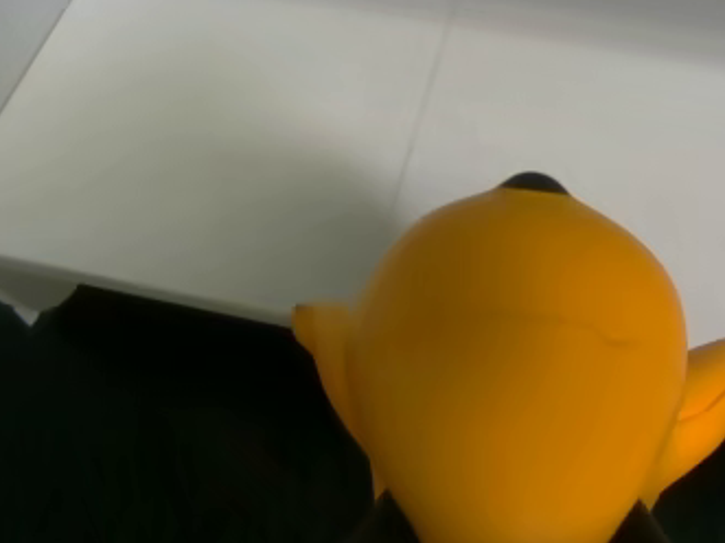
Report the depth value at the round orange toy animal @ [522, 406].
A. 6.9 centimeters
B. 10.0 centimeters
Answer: A
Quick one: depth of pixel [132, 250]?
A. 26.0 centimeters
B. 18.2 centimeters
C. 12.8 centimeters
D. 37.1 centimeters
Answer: A
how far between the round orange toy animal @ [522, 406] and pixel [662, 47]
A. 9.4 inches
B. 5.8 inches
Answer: A
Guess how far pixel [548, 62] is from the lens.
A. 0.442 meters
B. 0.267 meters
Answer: B
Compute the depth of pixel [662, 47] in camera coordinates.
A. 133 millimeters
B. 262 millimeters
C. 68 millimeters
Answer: B
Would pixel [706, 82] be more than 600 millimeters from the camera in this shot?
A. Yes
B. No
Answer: B
